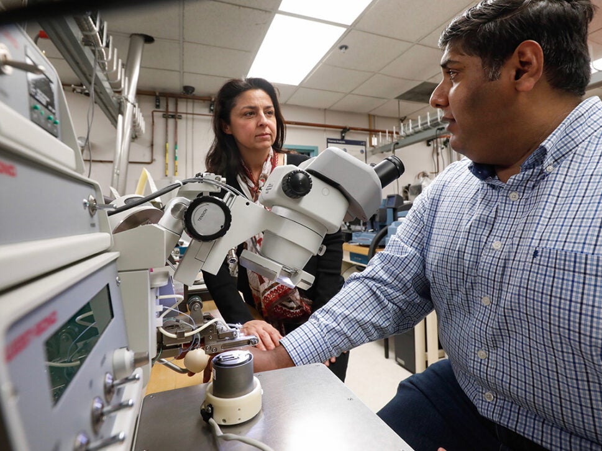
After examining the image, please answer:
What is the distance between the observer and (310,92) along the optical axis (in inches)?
156

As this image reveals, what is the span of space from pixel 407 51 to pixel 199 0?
11.0 ft

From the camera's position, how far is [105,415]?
319 mm

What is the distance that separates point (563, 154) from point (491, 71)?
0.25 m

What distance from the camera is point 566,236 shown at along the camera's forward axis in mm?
666

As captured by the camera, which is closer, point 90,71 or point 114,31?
point 90,71

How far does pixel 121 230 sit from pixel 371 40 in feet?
9.62

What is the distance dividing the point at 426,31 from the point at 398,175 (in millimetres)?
2761

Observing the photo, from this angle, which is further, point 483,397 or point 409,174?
point 409,174

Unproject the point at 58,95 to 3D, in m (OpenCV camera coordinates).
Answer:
(-0.31, -0.16, 0.39)

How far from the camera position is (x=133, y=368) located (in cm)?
39

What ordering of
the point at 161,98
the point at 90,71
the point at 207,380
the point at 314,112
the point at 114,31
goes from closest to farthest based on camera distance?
the point at 207,380, the point at 90,71, the point at 114,31, the point at 161,98, the point at 314,112

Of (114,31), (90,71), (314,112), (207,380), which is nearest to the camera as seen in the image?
(207,380)

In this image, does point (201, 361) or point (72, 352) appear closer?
point (72, 352)

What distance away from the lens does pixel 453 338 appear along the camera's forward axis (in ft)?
2.76

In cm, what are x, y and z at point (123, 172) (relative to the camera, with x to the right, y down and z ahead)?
(-166, -50, 294)

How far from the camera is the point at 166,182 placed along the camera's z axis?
1.38 metres

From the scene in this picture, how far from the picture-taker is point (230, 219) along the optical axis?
52 centimetres

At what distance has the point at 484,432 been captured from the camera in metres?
0.78

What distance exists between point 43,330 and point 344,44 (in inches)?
126

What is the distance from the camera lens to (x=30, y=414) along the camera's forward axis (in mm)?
198

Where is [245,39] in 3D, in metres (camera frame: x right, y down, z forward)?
(-0.47, -1.57, 2.68)

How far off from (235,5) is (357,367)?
2.78m
